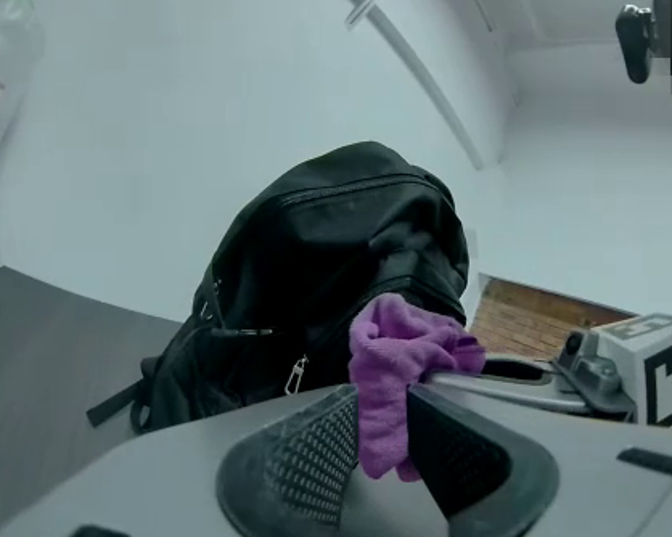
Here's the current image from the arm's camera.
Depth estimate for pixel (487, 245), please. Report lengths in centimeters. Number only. 145.4
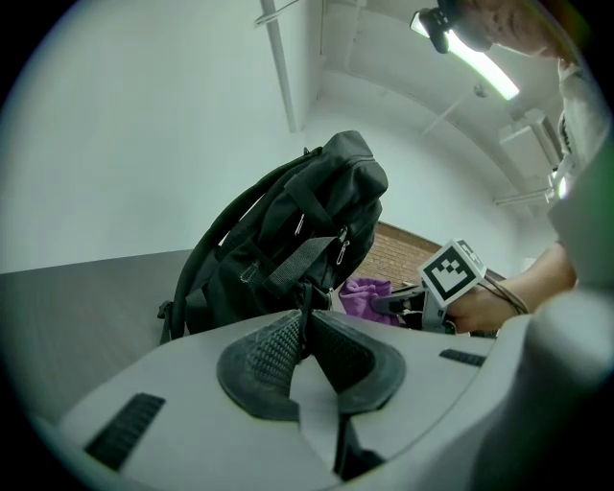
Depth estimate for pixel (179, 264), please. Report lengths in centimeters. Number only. 43.7
